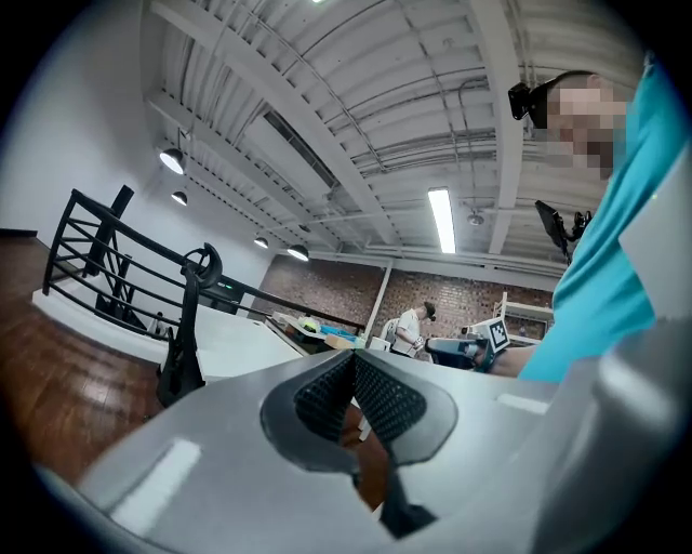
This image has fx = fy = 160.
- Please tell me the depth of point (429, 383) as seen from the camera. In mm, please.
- 61 mm
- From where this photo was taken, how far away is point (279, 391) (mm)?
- 58 mm
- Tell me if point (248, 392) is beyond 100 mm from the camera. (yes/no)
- no
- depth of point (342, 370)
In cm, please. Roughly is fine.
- 9 cm
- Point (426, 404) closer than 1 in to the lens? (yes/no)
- no
